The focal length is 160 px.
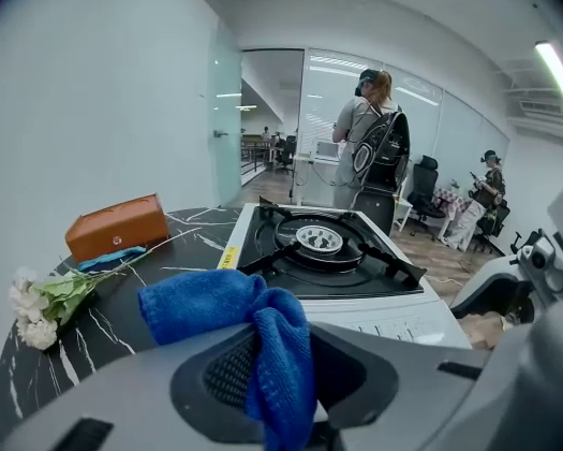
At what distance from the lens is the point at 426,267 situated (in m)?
1.439

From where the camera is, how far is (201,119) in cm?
139.8

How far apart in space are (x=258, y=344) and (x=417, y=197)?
2.915m

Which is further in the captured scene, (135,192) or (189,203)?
(189,203)

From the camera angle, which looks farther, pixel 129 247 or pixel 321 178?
pixel 321 178

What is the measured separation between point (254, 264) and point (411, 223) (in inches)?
121.07

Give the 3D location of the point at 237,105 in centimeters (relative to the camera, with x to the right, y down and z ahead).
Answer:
(-61.6, -172.7, 204.0)

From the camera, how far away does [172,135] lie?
1091 millimetres

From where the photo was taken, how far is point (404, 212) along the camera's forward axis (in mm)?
2070

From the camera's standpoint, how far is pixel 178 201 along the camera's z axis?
51.03 inches

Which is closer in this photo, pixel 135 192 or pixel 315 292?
pixel 315 292

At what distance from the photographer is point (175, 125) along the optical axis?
3.586ft

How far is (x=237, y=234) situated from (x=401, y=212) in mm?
2608

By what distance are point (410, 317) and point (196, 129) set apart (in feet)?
6.129

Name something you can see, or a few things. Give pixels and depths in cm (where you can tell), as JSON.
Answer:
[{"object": "person", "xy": [355, 121], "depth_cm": 80.6}, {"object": "cloth", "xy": [284, 359]}, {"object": "stove", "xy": [331, 259], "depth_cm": 18.7}]

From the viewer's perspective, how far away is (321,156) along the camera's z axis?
1.889 meters

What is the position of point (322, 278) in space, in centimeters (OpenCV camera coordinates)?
(4.3, 5.5, 16.1)

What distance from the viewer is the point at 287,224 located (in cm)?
25.6
